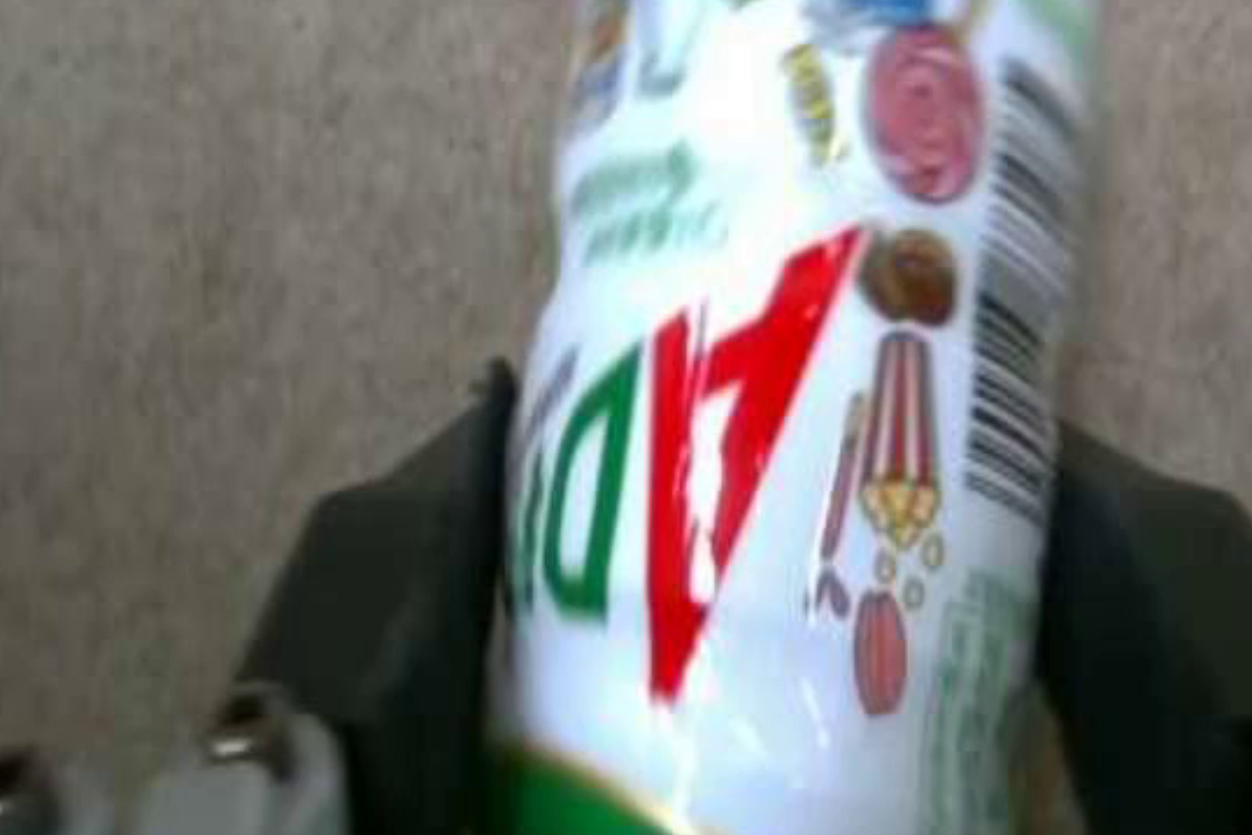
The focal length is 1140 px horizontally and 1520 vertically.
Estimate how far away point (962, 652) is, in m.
0.100
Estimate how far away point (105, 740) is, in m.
0.145
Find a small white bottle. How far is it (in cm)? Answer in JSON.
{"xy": [787, 438], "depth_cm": 9.8}
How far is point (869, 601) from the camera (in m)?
0.097
